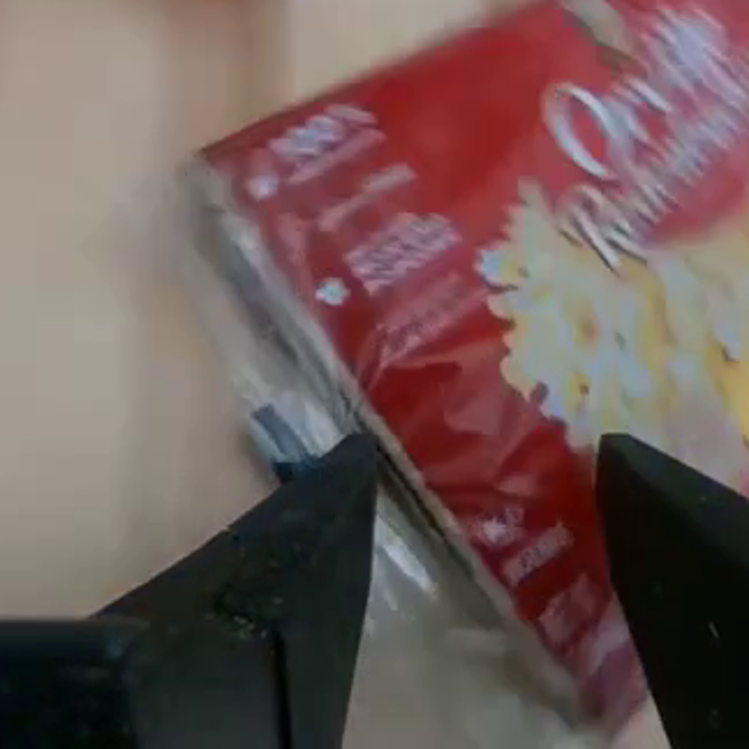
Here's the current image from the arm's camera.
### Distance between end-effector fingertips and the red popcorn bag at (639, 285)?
The fingertips are 38 millimetres from the red popcorn bag at (639, 285).

